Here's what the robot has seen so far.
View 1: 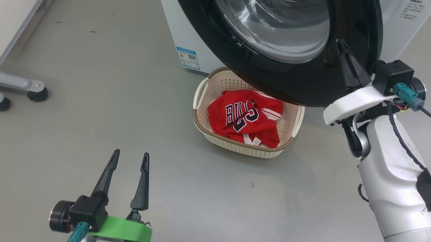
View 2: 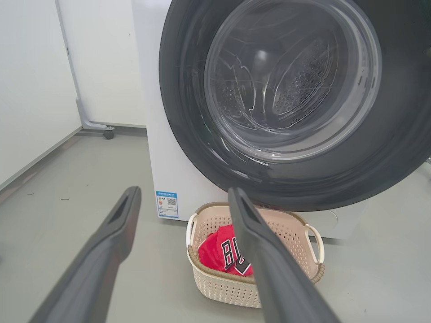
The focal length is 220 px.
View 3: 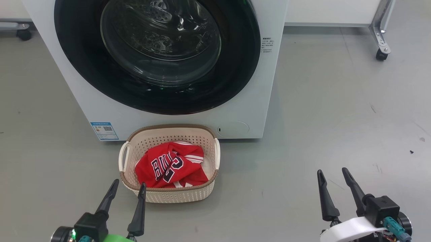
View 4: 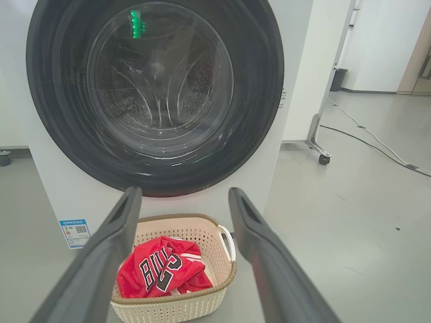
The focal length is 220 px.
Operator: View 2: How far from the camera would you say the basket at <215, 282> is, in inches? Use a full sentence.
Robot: The camera is separated from the basket at <215, 282> by 16.9 inches.
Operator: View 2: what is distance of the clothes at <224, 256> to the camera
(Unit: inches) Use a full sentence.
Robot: As far as I can tell, the clothes at <224, 256> are 19.9 inches from the camera.
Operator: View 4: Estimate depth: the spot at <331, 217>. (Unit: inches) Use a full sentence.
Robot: The spot at <331, 217> sits 32.3 inches from the camera.
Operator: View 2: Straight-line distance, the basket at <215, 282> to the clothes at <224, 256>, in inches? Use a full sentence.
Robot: The distance from the basket at <215, 282> to the clothes at <224, 256> is 3.2 inches.
